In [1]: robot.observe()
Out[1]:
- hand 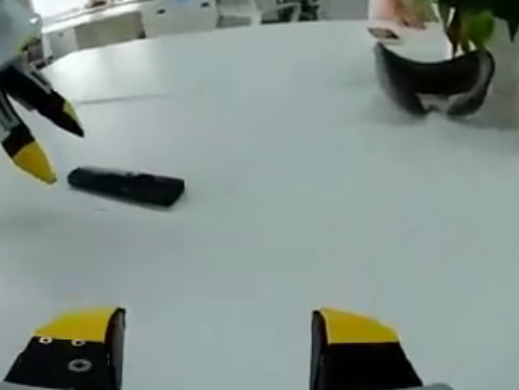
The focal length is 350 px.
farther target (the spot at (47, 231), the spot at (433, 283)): The spot at (47, 231)
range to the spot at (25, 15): 23cm
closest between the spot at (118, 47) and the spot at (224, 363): The spot at (224, 363)
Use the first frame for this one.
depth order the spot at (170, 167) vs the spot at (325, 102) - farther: The spot at (325, 102)
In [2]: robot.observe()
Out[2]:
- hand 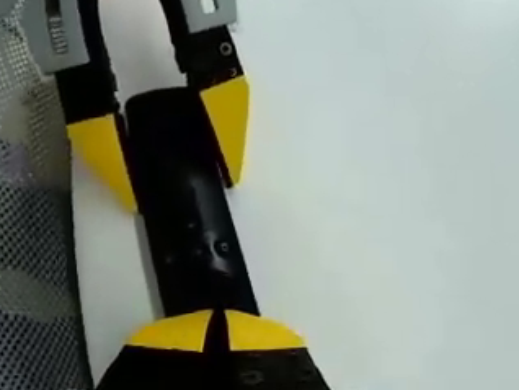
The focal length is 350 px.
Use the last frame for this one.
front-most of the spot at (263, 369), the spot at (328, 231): The spot at (263, 369)
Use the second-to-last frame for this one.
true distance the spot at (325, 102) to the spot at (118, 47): 86cm
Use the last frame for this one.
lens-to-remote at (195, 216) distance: 14cm
